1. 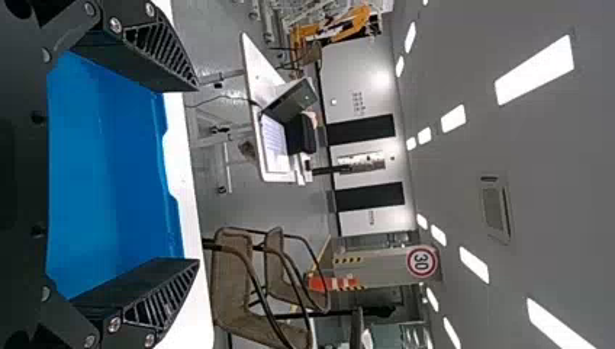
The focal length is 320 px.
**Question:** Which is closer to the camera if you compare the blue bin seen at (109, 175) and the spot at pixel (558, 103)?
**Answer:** Pretty sure it's the blue bin seen at (109, 175).

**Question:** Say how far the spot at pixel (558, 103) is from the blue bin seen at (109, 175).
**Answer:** Straight line: 10.4 feet.

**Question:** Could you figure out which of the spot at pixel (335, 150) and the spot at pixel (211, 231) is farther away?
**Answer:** The spot at pixel (335, 150) is further.

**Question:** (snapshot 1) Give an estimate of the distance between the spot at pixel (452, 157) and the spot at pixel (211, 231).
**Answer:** About 15.4 feet.

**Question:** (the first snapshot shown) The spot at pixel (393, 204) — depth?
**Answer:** About 29.6 feet from the camera.

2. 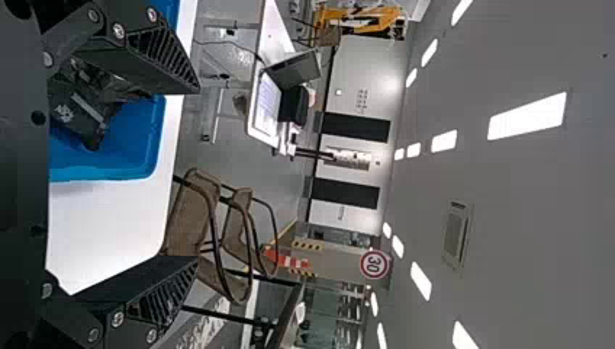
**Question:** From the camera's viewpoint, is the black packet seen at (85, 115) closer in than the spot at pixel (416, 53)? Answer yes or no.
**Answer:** Yes

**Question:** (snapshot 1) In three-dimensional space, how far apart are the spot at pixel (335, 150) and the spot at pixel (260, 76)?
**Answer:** Around 24.8 feet.

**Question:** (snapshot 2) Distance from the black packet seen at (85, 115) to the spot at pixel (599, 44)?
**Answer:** About 10.0 feet, straight-line.

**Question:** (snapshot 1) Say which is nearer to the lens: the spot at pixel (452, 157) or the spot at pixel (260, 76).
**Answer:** The spot at pixel (260, 76) is in front.

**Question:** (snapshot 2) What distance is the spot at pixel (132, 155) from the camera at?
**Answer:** About 1.5 feet from the camera.

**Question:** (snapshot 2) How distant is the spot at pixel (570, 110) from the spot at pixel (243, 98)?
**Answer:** Around 8.0 feet.

